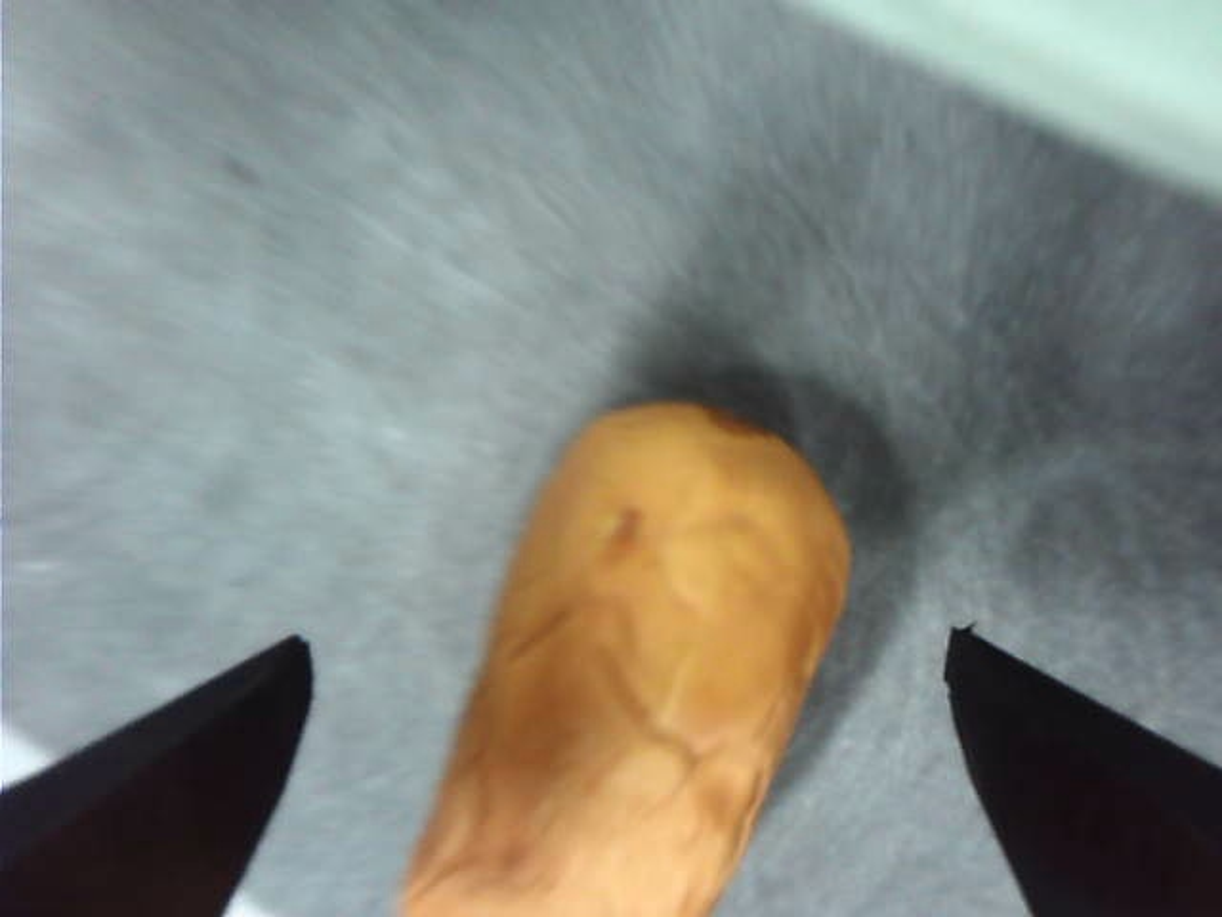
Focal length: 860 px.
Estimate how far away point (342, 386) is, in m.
0.17
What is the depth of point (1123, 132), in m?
0.13
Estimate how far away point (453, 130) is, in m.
0.15
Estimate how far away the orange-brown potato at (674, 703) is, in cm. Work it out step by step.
True span ~ 4.4 cm
Opposite edges: (491, 637), (785, 744)
Span in pixels = sqrt((785 - 491)**2 + (744 - 637)**2) = 313 px
Distance = focal length * true span / span in pixels = 860 * 4.4 / 313 = 12.1 cm
